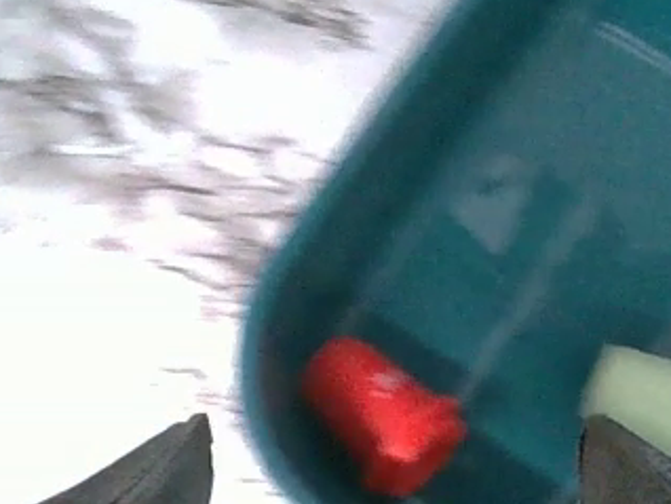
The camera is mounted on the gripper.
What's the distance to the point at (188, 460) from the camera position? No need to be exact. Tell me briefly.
The z-distance from the camera to the point at (188, 460) is 5 in.
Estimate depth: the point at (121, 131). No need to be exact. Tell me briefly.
Relative to the camera, the point at (121, 131) sits at a depth of 12 in.
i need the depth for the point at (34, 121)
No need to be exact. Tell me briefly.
Looking through the camera, the point at (34, 121) is about 12 in away.
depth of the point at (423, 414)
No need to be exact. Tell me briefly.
Looking through the camera, the point at (423, 414) is about 9 in away.
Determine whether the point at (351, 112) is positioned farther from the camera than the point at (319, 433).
Yes.
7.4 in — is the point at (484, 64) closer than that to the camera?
No.
